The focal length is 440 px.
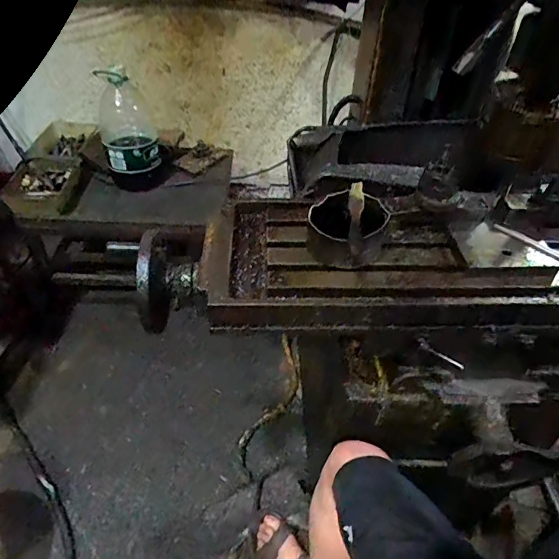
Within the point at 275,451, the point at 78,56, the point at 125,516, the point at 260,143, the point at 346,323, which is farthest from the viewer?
the point at 260,143

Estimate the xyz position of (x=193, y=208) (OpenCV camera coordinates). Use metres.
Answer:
(-0.292, -0.241, 1.504)

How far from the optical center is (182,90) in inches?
65.63

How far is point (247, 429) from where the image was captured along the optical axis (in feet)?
4.454

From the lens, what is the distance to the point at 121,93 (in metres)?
1.305

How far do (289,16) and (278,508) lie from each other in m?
1.421

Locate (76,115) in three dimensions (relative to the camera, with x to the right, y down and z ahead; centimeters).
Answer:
(-79.3, -64.2, 172.9)

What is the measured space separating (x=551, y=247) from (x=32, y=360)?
5.071ft

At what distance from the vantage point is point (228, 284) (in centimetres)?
59.2

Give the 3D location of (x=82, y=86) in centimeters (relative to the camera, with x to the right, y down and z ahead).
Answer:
(-72.3, -70.8, 162.6)

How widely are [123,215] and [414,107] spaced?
0.972 m

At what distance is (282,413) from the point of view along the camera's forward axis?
133.2cm

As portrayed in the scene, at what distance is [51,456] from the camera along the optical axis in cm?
127.2

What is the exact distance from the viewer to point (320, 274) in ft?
1.960

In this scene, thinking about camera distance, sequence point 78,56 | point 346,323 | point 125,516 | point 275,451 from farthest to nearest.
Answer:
point 78,56 → point 275,451 → point 125,516 → point 346,323

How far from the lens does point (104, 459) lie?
4.190 feet

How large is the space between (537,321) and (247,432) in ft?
3.171

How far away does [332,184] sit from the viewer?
2.466ft

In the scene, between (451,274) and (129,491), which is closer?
(451,274)

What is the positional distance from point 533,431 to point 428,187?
625 millimetres

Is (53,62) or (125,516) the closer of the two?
(125,516)

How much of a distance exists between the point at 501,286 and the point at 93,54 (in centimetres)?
154.1

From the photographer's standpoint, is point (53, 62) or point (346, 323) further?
point (53, 62)
